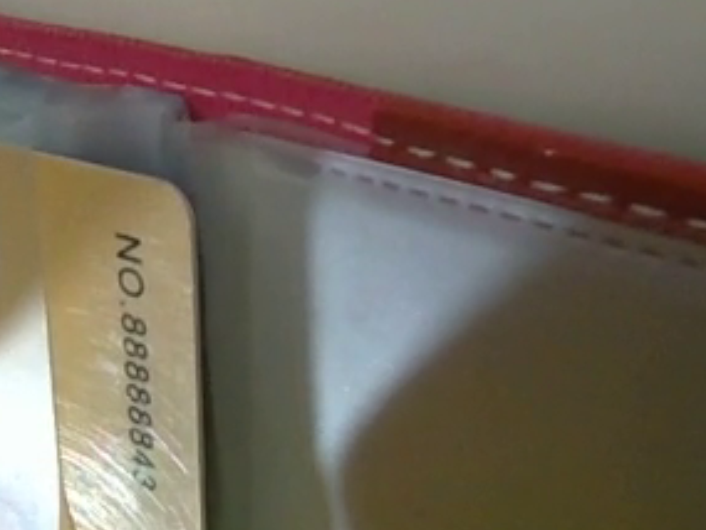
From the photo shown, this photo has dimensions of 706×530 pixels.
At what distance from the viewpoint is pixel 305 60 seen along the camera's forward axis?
0.244 feet

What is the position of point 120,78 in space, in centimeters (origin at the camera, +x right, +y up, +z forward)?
(-2.0, 1.6, 8.2)

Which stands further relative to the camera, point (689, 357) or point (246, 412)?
point (246, 412)

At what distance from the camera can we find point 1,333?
0.093 meters

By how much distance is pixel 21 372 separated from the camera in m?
0.094

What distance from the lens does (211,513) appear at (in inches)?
3.60

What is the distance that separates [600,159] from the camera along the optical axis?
0.209 feet

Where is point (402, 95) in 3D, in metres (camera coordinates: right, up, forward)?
(0.003, 0.012, 0.071)

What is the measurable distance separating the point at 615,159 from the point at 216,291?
3.4cm

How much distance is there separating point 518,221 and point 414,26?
0.050 feet

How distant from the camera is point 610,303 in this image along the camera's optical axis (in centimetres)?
6.6

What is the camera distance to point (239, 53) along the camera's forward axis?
0.077 metres

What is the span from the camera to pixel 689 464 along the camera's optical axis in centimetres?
6.7

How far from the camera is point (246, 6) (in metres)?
0.075

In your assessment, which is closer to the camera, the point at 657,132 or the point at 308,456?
the point at 657,132

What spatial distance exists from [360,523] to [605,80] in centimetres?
4.1

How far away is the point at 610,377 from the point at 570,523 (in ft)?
0.041

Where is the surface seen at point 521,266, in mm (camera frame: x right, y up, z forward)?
(11, 0, 68)
